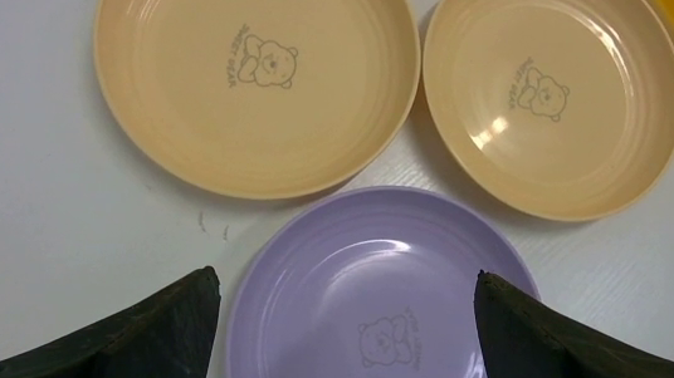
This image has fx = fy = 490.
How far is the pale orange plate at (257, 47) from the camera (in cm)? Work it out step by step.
Actual span ≈ 19.7 cm
Opposite edges: (96, 60), (419, 60)
Apparent span = 419 - 96 = 323 px
Distance = focal length × actual span / apparent span = 490 × 19.7 / 323 = 29.9 cm
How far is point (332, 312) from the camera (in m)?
0.312
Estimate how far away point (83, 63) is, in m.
0.308
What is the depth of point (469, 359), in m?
0.325
